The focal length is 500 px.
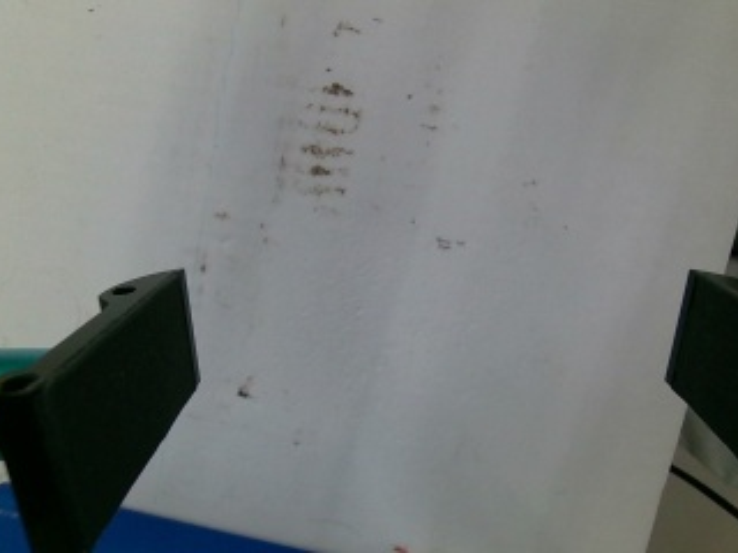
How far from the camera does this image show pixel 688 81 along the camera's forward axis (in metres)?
0.268

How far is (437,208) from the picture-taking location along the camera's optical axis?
0.278 m

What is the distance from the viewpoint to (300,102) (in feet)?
0.904

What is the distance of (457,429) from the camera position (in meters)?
0.289

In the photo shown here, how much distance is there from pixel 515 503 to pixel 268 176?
9.38 inches

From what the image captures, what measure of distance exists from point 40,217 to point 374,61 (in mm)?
208

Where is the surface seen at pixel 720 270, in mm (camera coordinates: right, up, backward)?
(201, 3, -276)

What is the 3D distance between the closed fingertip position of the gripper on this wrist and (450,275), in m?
0.173

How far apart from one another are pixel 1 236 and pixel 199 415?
15.2 cm

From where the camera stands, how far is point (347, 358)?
11.34 inches

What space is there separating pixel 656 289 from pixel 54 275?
34.4 centimetres

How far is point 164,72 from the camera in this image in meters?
0.277

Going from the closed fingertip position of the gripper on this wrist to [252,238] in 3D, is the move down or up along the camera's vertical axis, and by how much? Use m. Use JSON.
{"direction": "up", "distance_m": 0.028}

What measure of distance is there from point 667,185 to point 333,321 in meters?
0.203

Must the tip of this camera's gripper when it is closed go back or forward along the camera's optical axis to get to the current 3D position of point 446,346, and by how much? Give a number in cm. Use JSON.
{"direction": "forward", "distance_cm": 17.3}

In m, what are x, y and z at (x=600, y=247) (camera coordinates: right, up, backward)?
(0.131, 0.016, -0.277)

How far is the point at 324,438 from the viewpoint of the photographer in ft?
0.960

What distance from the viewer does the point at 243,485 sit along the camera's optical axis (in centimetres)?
29.7

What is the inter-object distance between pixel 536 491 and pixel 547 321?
0.102 metres

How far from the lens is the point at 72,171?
0.932 ft

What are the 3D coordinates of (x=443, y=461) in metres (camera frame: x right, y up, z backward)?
(0.044, -0.109, -0.291)

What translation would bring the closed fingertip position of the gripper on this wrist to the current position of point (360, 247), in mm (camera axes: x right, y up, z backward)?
(-19, 23, -170)
